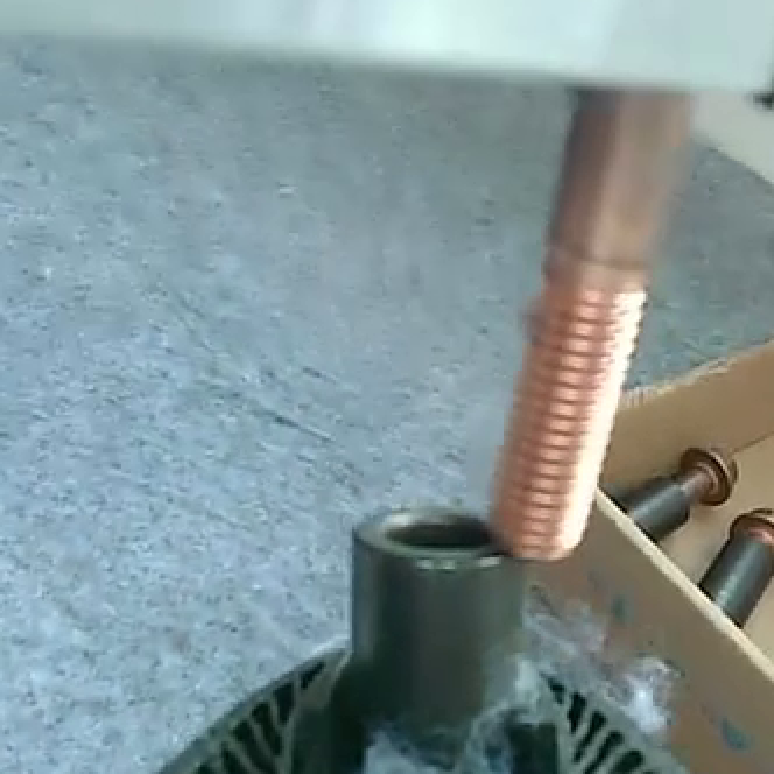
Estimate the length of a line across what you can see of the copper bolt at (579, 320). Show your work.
Real span ≈ 1.0 cm
Edges: (534, 309), (638, 335)
Span in the image = sqrt((638 - 534)^2 + (335 - 309)^2) = 107 px
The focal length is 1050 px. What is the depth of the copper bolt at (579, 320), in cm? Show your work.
Distance = focal length * real span / span in the image = 1050 * 1.0 / 107 = 9.8 cm
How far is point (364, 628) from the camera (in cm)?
11.0
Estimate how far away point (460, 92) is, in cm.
54.4
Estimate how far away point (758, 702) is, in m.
0.251
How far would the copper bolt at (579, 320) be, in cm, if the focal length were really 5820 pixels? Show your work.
Distance = focal length * real span / span in the image = 5820 * 1.0 / 107 = 54.4 cm
